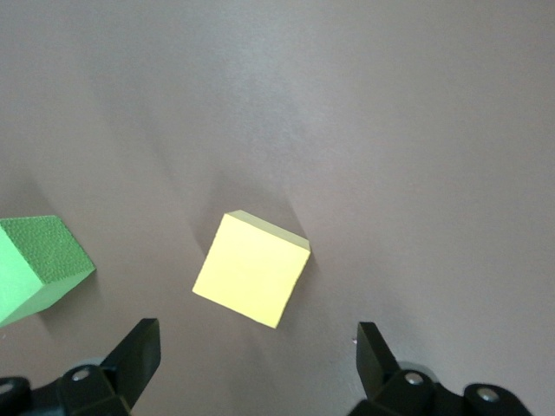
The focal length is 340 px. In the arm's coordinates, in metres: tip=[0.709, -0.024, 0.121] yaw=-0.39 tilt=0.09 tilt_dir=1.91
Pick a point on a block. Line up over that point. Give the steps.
Block: at (255, 262)
Where the gripper would land: (271, 300)
Error right in the picture ≈ -0.010 m
Error up in the picture ≈ 0.026 m
Picture right, in the arm's axes = (cos(yaw), sin(yaw)) = (cos(-0.39), sin(-0.39)) = (0.925, -0.380)
Picture up, in the arm's axes = (-sin(yaw), cos(yaw)) = (0.380, 0.925)
Move = error right · picture right + error up · picture up = -0.010 · (0.925, -0.380) + 0.026 · (0.380, 0.925) = (0.001, 0.028) m
New position = tip + move = (0.709, -0.024) + (0.001, 0.028) = (0.710, 0.004) m
Distance to move = √(0.001² + 0.028²) = 0.028 m
Lined up before moving (within 0.02 m)? 0.028 ≥ 0.02, so no
